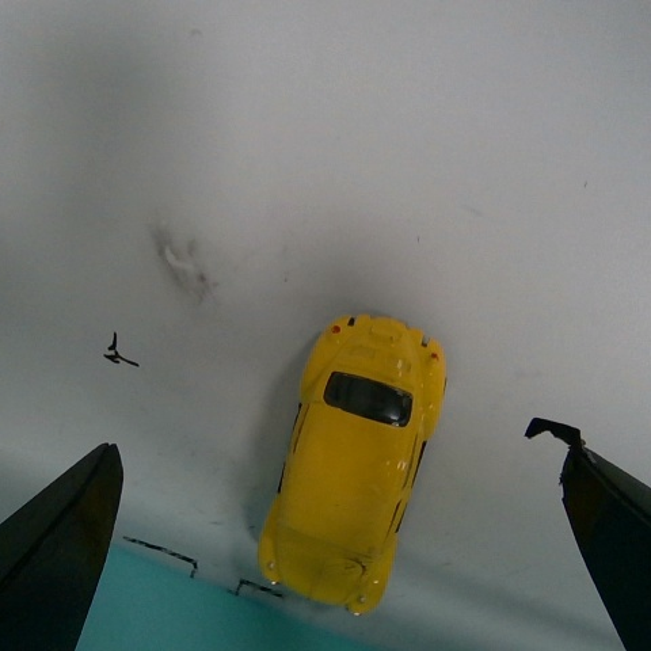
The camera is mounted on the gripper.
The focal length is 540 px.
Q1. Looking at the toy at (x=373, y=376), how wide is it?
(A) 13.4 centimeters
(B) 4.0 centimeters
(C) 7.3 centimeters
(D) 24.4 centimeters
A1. B

